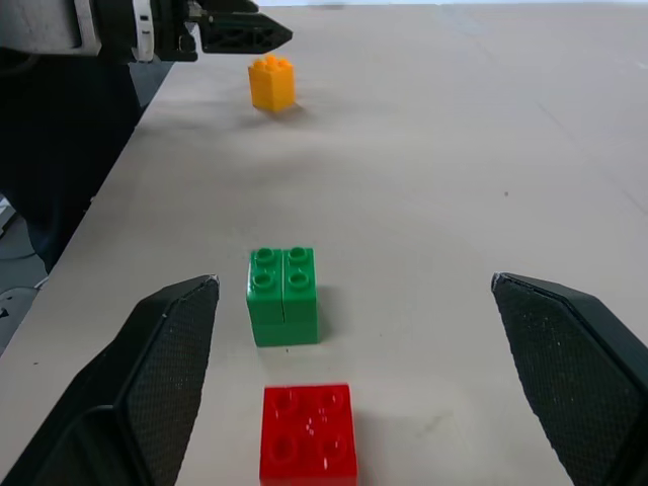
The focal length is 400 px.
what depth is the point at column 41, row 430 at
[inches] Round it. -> ~2 in.
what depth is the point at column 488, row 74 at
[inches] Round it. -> ~17 in.
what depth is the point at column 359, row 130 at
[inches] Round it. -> ~14 in.
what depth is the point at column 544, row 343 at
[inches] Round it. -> ~3 in.
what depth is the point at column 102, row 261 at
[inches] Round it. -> ~9 in.
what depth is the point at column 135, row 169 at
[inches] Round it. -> ~12 in.
